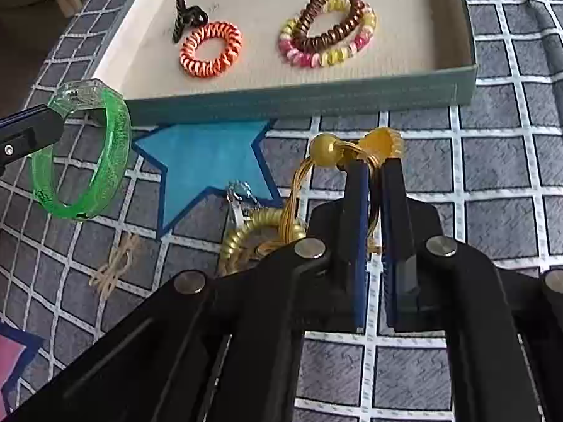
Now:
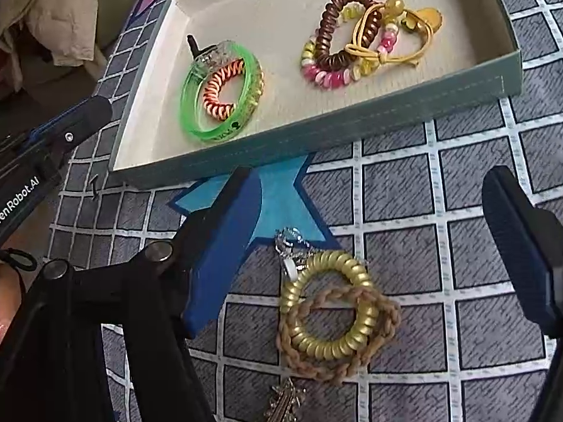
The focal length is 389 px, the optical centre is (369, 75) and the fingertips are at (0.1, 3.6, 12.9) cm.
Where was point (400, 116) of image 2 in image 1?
[359, 102]
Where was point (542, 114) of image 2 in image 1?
[485, 126]
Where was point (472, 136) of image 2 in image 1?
[420, 132]
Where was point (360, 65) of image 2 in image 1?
[331, 52]
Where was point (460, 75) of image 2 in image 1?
[418, 77]
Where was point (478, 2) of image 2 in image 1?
[449, 17]
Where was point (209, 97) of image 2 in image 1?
[186, 52]
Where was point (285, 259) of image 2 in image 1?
[234, 209]
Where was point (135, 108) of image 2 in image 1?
[113, 45]
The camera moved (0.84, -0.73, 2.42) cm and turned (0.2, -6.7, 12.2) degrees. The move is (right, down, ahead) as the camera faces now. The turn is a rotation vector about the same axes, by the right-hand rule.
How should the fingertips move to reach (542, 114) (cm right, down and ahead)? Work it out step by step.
In image 1: (485, 126)
Lens distortion: too large to triangulate
Depth by eye: about 19.0 cm
Right of the camera: about 9.1 cm
Down from the camera: about 2.1 cm
From the fingertips = (right, down, depth) - fingertips = (9.1, 2.1, 19.0) - (0.1, 3.6, 12.9) = (9.0, -1.5, 6.1) cm
Would closing now pinch that exact spot? no
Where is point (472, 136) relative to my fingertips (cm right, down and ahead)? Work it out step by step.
In image 1: (420, 132)
Lens distortion: too large to triangulate
Depth by eye: about 19.8 cm
Right of the camera: about 5.4 cm
Down from the camera: about 3.2 cm
From the fingertips = (right, down, depth) - fingertips = (5.4, 3.2, 19.8) - (0.1, 3.6, 12.9) = (5.3, -0.4, 6.9) cm
Would closing now pinch that exact spot? no
